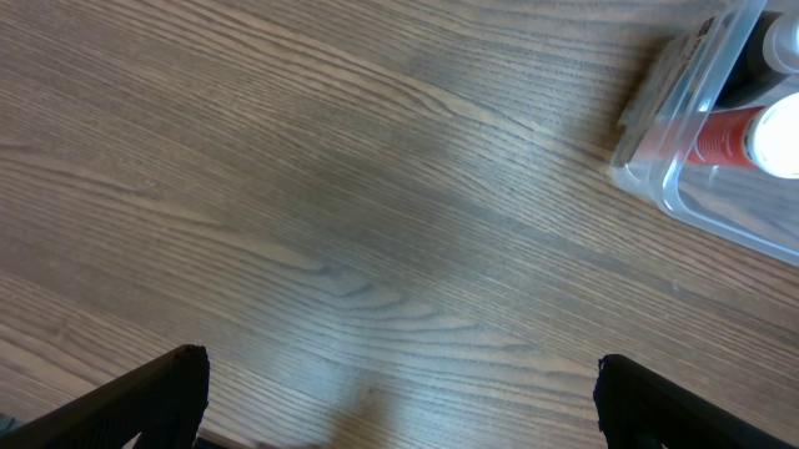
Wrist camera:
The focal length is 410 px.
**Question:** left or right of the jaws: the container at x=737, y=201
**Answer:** right

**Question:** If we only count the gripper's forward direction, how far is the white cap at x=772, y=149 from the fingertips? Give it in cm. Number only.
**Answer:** 9.1

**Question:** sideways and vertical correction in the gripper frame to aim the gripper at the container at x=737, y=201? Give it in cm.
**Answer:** 25.1 to the right, then 4.3 down

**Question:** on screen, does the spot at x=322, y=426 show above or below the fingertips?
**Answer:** below

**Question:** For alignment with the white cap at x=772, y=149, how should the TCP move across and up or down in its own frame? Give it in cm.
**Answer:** 15.2 to the right, then 2.8 up

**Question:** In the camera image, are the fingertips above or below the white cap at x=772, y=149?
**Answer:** below

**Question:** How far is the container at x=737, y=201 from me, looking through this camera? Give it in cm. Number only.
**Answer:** 30.0

